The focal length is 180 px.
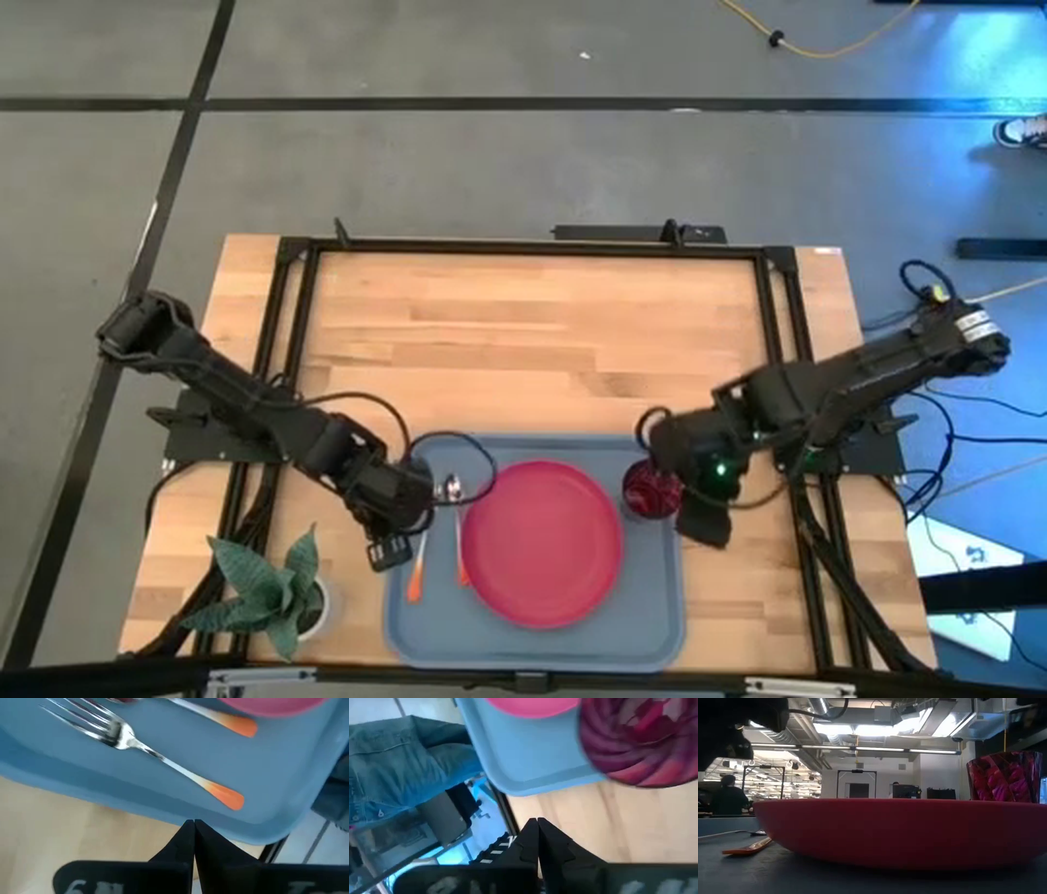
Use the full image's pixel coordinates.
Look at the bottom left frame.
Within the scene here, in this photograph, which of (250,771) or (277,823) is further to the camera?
(277,823)

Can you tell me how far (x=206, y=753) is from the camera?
18.7 centimetres

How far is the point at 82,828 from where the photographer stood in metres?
0.170

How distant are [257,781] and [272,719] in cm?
7.3

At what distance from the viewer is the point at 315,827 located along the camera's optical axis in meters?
0.287

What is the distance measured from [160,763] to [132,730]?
0.131 feet

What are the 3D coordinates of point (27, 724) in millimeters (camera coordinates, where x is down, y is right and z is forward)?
(-55, -112, 132)

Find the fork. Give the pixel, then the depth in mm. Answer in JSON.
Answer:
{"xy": [117, 735], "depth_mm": 155}

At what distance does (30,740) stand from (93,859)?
121 mm

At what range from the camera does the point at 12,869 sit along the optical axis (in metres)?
0.161

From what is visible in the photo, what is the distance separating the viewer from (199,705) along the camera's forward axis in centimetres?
16.7

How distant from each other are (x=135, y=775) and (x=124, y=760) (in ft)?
0.055

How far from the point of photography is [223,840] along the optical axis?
7.6 centimetres

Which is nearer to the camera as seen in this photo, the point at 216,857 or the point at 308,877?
the point at 308,877

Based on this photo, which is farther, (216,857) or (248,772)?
(248,772)

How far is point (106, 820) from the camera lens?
0.574 ft

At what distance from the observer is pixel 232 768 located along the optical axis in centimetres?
20.2

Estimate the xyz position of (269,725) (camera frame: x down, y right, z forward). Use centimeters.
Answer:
(-8.4, 10.9, 20.3)
